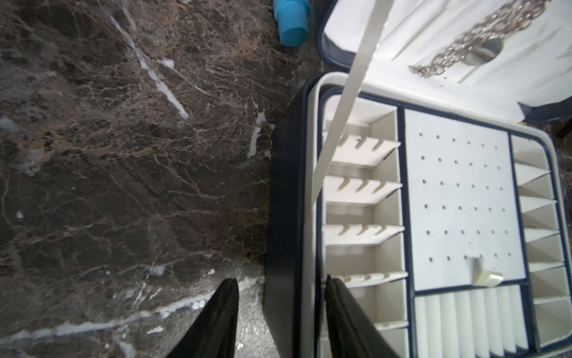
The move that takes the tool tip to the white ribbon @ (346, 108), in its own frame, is 1 inch to the right, 3 inches up and 1 inch forward.
